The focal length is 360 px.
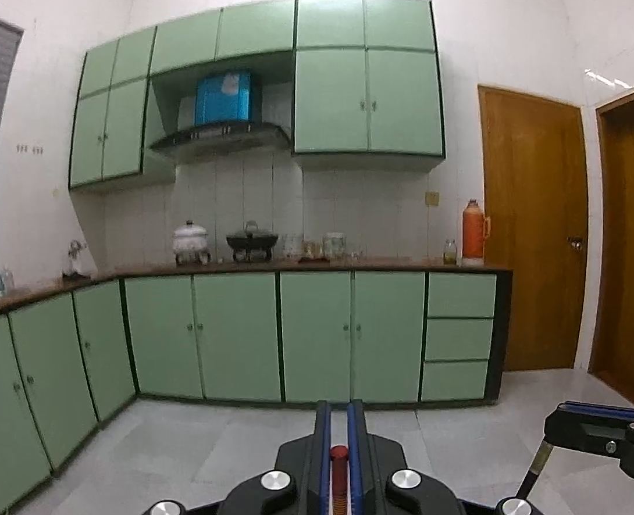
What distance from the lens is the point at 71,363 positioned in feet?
4.406

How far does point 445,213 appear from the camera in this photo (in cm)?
221.2

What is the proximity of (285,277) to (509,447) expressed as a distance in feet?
4.525

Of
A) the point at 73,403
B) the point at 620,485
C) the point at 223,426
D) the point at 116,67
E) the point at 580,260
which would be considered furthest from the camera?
the point at 580,260

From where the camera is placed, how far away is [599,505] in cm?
76.9

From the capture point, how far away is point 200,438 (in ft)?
4.960

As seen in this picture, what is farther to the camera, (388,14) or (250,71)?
(250,71)

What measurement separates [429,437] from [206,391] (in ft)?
4.096

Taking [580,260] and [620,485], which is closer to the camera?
[620,485]

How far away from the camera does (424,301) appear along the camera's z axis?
1710 mm

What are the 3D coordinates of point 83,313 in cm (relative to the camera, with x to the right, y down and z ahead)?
(-117.5, 22.4, 149.7)

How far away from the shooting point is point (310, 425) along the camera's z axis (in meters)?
1.650

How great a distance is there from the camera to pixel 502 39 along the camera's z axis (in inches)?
81.96

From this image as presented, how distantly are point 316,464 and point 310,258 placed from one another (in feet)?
5.937

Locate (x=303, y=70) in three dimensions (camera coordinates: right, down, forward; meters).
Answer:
(-0.088, -1.047, 1.784)

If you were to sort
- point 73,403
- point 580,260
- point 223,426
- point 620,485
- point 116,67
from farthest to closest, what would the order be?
point 580,260, point 116,67, point 223,426, point 73,403, point 620,485

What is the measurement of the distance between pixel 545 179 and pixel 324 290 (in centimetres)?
178.1

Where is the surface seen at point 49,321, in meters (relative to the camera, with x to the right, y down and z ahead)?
(-1.187, 0.218, 1.235)

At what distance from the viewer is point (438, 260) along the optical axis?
191.3 centimetres

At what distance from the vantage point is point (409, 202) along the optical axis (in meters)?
2.228

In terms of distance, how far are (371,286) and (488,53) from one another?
78.10 inches

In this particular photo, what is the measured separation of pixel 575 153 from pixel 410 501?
2.907m
